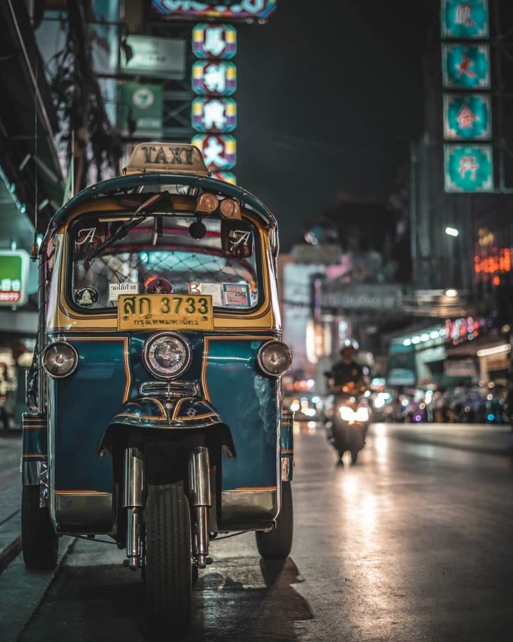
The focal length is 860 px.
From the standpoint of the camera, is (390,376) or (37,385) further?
(390,376)

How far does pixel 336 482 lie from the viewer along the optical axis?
41.0ft

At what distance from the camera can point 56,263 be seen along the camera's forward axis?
567cm

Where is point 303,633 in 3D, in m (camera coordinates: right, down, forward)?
(0.26, 1.70, 4.70)

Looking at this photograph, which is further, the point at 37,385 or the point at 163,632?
the point at 37,385

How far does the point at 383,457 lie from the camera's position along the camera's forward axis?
1737 centimetres

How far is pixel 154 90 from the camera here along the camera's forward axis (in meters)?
23.2

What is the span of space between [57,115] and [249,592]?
11.1 metres

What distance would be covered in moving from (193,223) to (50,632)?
111 inches

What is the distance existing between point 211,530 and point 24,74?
794cm

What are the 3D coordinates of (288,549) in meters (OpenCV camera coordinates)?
(0.25, 1.79, 6.75)

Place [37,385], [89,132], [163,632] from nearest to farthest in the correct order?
[163,632], [37,385], [89,132]

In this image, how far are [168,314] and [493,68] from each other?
82.7 feet

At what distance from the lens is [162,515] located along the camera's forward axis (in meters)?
4.52

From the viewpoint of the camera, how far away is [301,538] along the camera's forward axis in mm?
7824

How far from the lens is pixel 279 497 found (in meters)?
5.21

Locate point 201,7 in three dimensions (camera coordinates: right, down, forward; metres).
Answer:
(-1.75, -9.90, 27.17)

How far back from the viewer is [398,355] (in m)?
61.5

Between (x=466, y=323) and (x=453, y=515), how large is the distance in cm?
3631

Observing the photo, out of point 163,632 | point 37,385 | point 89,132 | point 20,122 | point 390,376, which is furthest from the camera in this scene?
point 390,376

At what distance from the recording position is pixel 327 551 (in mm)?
7164

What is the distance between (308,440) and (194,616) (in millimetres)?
20708

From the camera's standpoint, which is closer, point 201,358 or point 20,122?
point 201,358
